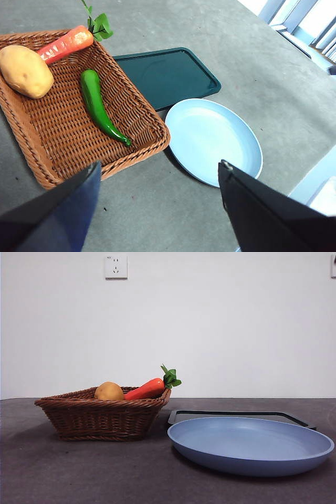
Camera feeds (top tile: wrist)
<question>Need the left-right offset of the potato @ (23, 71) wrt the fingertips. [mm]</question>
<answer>197 millimeters left</answer>
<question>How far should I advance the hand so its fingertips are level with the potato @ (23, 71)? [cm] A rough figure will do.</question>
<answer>25 centimeters</answer>
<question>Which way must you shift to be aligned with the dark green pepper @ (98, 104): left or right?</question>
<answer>Left</answer>
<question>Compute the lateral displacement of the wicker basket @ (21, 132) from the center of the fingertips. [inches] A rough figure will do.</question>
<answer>7 inches left</answer>
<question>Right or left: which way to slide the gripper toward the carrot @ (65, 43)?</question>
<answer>Left</answer>
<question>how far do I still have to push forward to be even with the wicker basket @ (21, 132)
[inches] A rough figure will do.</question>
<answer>7 inches</answer>
